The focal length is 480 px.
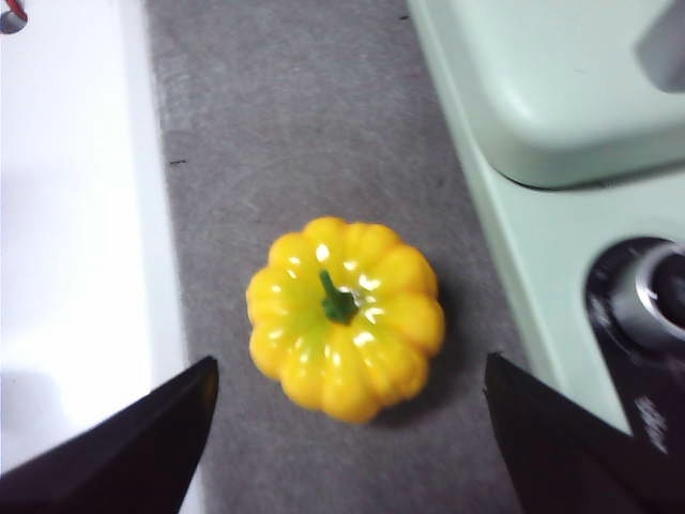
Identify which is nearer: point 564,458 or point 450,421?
point 564,458

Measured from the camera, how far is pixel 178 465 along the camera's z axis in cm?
10.0

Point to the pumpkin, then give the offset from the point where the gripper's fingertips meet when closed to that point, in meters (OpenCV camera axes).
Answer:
(345, 316), offset (-0.003, -0.007, 0.056)

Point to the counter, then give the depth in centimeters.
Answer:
(290, 140), 26.7 centimeters

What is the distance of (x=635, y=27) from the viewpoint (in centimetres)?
16.8

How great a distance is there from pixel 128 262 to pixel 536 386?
0.699 feet

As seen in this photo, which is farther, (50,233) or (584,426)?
(50,233)

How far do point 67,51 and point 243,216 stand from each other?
16.3 cm

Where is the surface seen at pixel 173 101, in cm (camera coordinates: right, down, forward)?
(-10.2, -8.9, 28.0)

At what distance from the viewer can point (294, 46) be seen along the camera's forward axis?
0.947ft

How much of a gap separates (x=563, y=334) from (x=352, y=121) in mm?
161

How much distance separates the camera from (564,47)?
168mm

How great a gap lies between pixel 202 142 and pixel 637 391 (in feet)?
0.769

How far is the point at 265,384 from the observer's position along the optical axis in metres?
0.224

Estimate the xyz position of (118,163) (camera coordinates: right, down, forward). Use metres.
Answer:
(-0.129, -0.051, 0.269)

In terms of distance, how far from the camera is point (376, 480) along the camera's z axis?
8.19 inches

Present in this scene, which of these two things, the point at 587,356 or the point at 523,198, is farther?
the point at 523,198

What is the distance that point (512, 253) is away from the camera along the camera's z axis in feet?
0.594

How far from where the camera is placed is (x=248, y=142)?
10.56 inches
